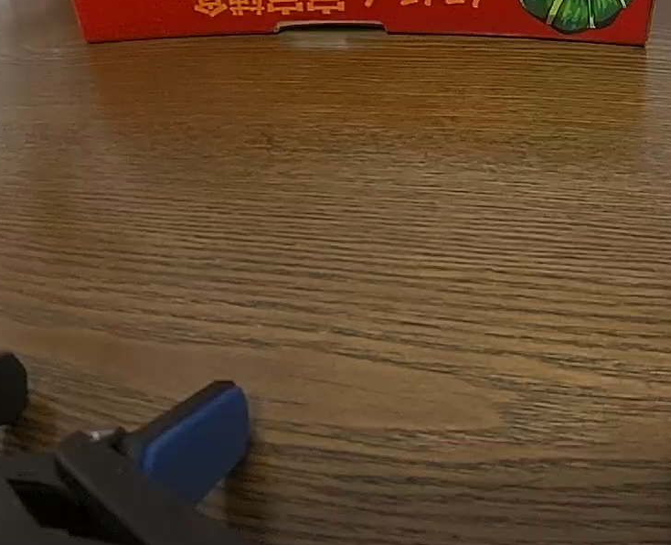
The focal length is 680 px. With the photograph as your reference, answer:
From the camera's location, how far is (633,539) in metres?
0.126

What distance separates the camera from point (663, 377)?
15.6 cm

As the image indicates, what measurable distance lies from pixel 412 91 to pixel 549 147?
0.232 feet

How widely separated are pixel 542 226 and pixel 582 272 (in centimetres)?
2.4

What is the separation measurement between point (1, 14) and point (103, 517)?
533 millimetres

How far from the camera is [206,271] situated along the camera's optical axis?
211 mm

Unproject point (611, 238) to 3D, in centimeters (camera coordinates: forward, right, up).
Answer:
(19.7, 8.4, 1.0)

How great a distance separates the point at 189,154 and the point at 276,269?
83mm

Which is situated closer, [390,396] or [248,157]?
[390,396]

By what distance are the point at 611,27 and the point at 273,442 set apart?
0.826ft

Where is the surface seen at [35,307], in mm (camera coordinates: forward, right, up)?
(209, -100, -13)

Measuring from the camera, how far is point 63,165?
27.4cm

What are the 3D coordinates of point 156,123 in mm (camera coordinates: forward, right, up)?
(290, -81, 64)

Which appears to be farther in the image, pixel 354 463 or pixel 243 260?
pixel 243 260

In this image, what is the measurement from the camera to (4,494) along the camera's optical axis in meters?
0.074

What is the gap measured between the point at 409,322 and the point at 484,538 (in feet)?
0.219

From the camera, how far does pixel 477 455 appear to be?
149 mm

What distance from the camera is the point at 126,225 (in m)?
0.235

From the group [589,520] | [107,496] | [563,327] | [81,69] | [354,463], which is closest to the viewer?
[107,496]

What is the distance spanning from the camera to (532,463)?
0.145 m

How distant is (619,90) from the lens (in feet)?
0.868

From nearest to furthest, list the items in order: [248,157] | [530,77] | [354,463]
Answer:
[354,463]
[248,157]
[530,77]

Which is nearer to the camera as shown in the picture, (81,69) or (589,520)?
(589,520)
